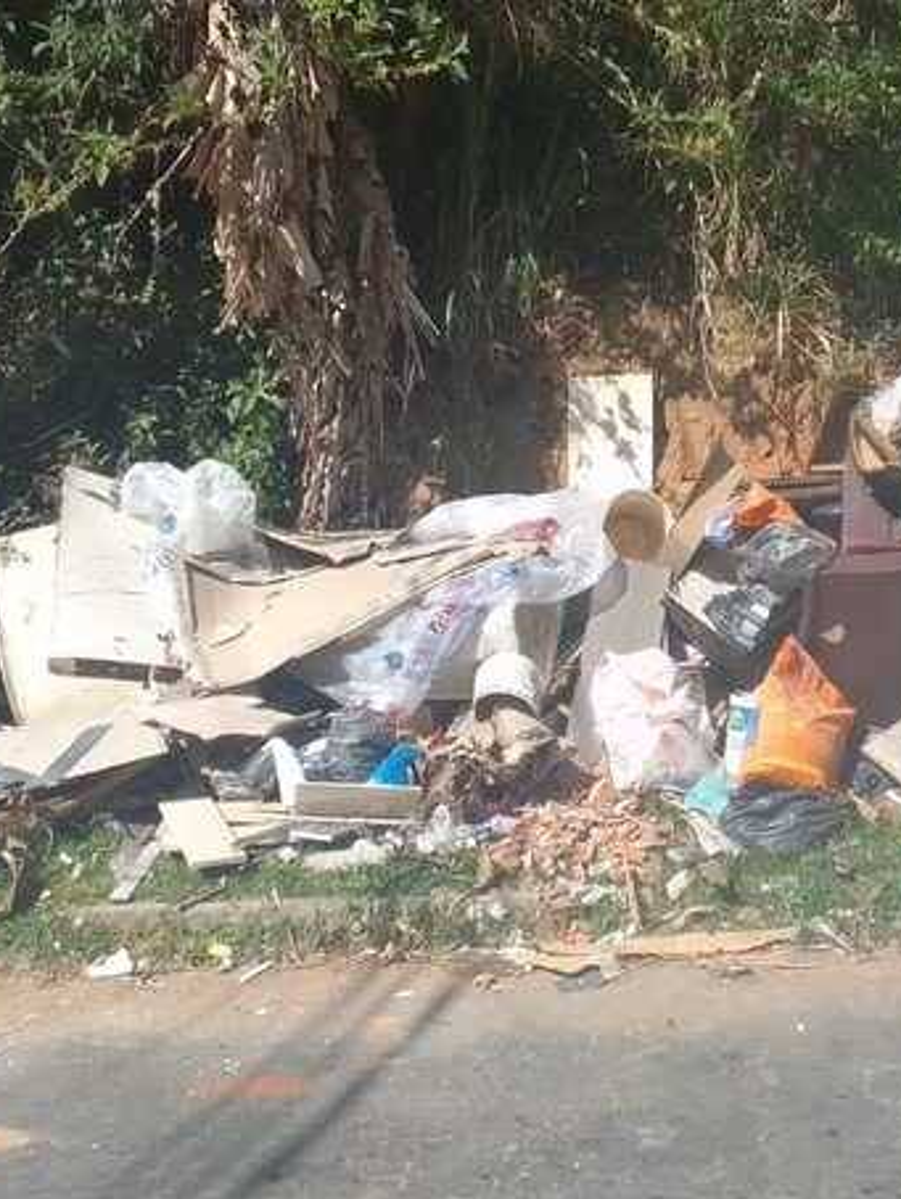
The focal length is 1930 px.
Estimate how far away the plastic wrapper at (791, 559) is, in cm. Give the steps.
Opposite edges: (734, 549), (835, 549)
Real size ≈ 36.2 cm
Size in pixels = 835 - 734 = 101 px
Distance = focal length · real size / size in pixels = 1930 · 36.2 / 101 = 691.7 cm
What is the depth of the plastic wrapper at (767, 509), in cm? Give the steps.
Opposite edges: (731, 518), (802, 518)
Real size ≈ 26.6 cm
Size in pixels = 802 - 731 = 71 px
Distance = focal length · real size / size in pixels = 1930 · 26.6 / 71 = 723.1 cm
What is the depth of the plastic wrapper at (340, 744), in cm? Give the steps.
Opposite edges: (297, 745), (393, 745)
Real size ≈ 32.9 cm
Size in pixels = 393 - 297 = 96 px
Distance = focal length · real size / size in pixels = 1930 · 32.9 / 96 = 661.4 cm
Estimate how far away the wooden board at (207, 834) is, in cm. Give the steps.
Opposite edges: (159, 837), (239, 837)
Real size ≈ 26.1 cm
Size in pixels = 239 - 159 = 80 px
Distance = focal length · real size / size in pixels = 1930 · 26.1 / 80 = 629.7 cm
